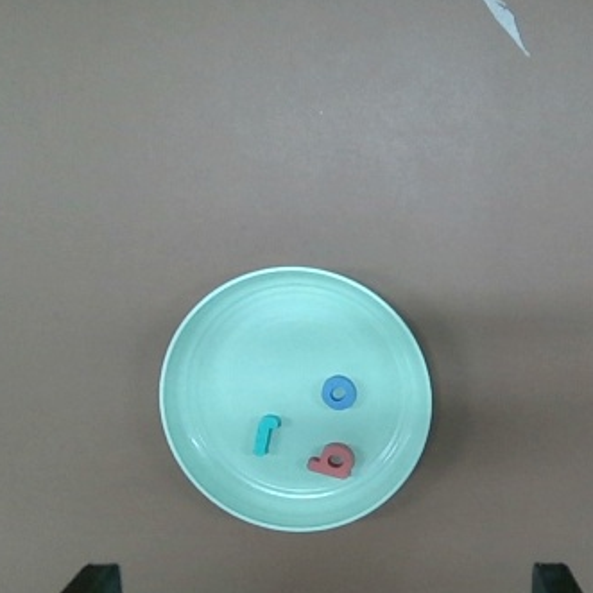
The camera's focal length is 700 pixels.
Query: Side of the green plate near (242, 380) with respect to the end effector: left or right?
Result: I'm going with left.
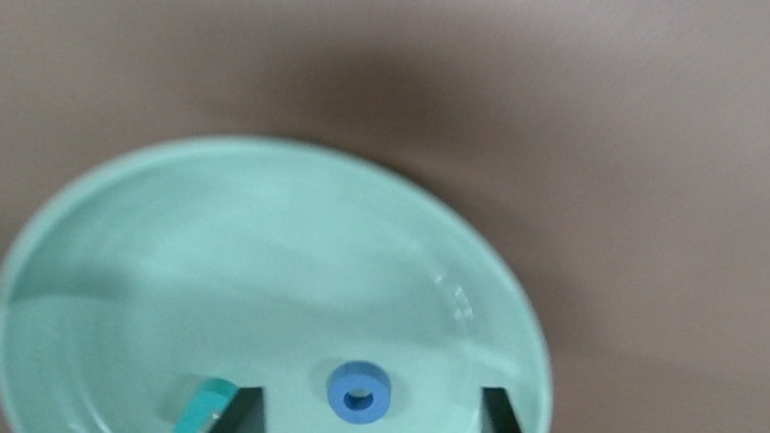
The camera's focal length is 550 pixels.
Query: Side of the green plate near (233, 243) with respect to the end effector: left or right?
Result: I'm going with left.
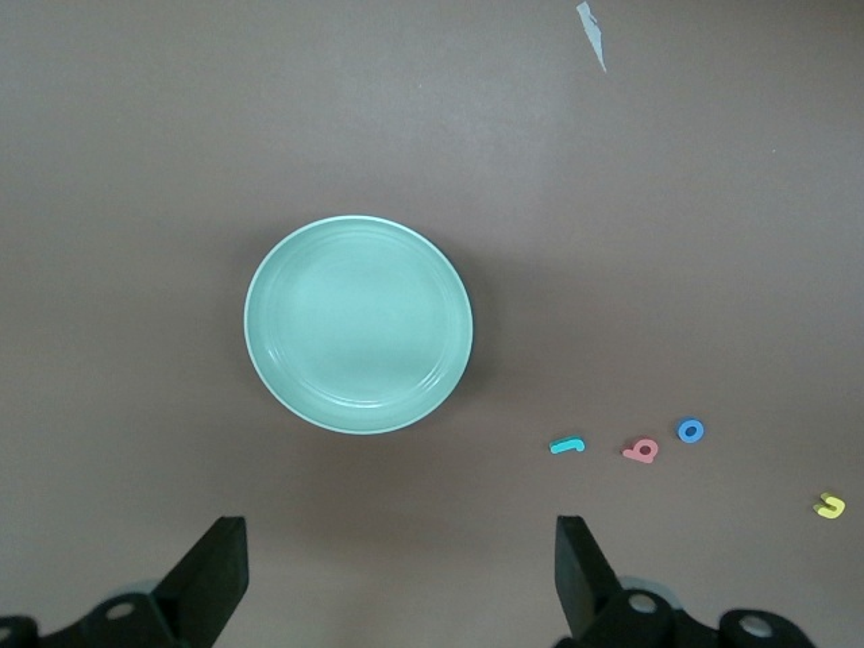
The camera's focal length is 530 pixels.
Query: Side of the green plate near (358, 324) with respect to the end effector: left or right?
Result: I'm going with left.
